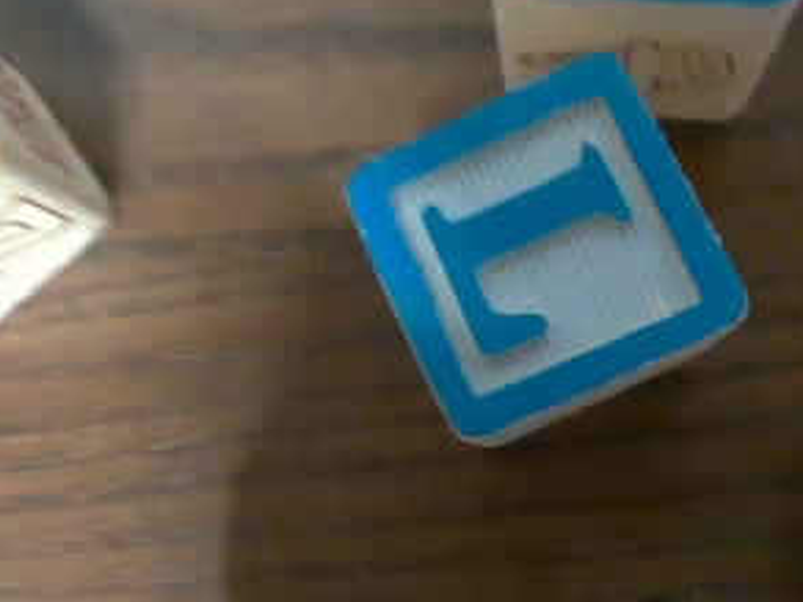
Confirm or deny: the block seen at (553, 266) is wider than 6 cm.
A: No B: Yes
A
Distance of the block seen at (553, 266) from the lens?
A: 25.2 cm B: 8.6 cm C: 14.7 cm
B
